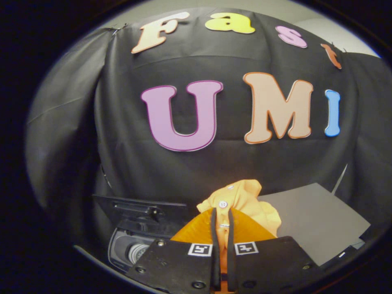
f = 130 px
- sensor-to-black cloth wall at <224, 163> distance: 0.531 m.
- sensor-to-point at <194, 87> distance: 0.443 m.
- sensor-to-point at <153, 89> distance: 0.464 m.
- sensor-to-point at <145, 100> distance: 0.484 m.
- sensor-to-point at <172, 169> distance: 0.569 m.
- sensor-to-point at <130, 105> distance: 0.494 m.
